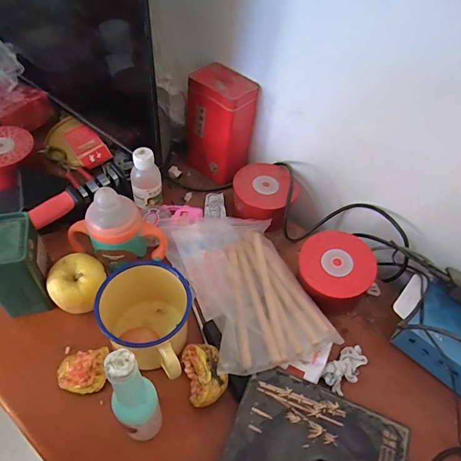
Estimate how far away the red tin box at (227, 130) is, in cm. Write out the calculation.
Opposite edges: (229, 67), (211, 180)
Physical size: about 19.8 cm
Size in the image = sqrt((229 - 211)^2 + (180 - 67)^2) = 114 px
Focal length: about 380 px
Distance = focal length * physical size / size in the image = 380 * 19.8 / 114 = 66.0 cm
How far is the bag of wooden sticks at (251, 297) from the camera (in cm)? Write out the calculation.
Opposite edges: (217, 218), (283, 365)
Physical size: about 22.7 cm
Size in the image = sqrt((283 - 217)^2 + (365 - 218)^2) = 161 px
Distance = focal length * physical size / size in the image = 380 * 22.7 / 161 = 53.6 cm
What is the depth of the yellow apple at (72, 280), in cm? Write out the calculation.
Opposite edges: (76, 252), (76, 314)
Physical size: about 8.3 cm
Size in the image = 314 - 252 = 62 px
Distance = focal length * physical size / size in the image = 380 * 8.3 / 62 = 50.9 cm
